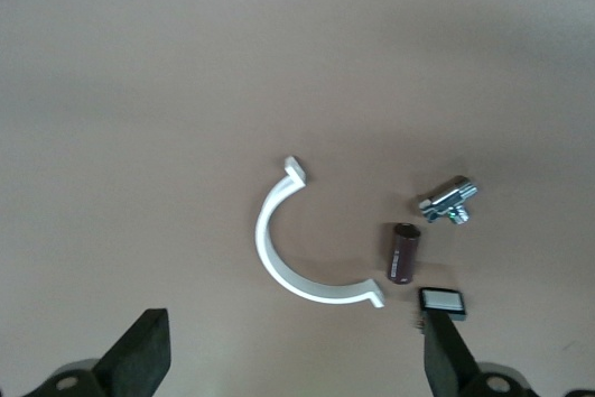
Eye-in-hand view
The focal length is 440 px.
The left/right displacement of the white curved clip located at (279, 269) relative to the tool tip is 4.0 cm left.
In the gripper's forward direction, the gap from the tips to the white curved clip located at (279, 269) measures 31.7 cm.
